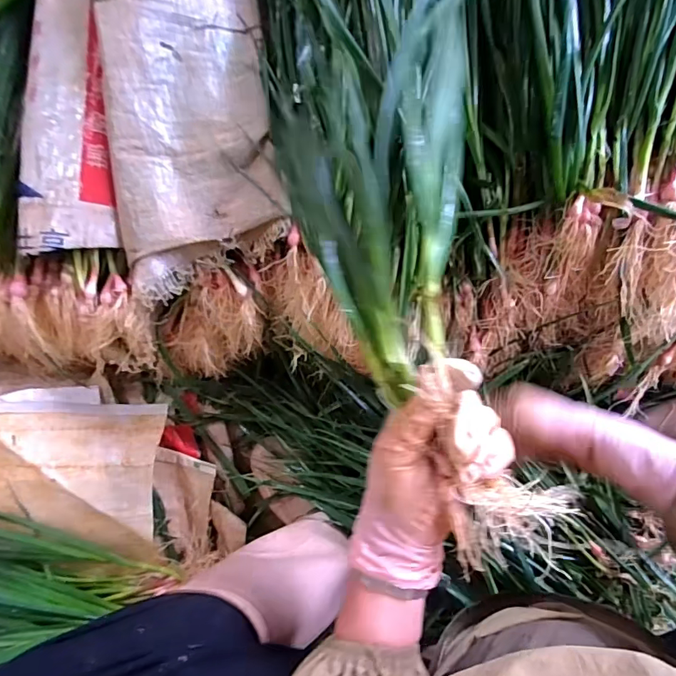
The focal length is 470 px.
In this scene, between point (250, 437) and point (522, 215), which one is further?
point (250, 437)

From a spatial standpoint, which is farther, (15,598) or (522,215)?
(15,598)

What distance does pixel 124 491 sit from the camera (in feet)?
2.040

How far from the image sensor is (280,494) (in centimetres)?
62.7

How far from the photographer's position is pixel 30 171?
58.1cm

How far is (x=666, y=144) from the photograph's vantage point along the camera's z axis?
46.3 cm

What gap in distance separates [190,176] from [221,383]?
0.268 metres

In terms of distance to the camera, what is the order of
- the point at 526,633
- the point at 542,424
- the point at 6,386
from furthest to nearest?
the point at 6,386, the point at 542,424, the point at 526,633

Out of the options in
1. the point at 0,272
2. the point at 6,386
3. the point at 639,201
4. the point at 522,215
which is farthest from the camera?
the point at 6,386

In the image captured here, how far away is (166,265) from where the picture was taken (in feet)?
1.852

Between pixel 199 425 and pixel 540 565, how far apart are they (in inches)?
19.75

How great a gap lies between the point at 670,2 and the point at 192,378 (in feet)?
2.242

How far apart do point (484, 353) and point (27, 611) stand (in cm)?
64.0

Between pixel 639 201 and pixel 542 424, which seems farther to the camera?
pixel 639 201

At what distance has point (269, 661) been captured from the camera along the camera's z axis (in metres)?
0.330

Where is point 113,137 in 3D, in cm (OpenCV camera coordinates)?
(-22.2, -19.6, 56.4)

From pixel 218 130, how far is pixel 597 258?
432 mm

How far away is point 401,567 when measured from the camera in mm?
302

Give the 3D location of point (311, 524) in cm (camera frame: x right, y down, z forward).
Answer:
(-2.9, 22.5, 53.8)

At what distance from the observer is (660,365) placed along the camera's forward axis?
563mm

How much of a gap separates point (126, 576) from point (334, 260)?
556 millimetres

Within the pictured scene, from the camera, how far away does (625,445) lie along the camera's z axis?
1.130ft

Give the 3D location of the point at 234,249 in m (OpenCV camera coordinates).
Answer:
(-0.108, -0.090, 0.566)
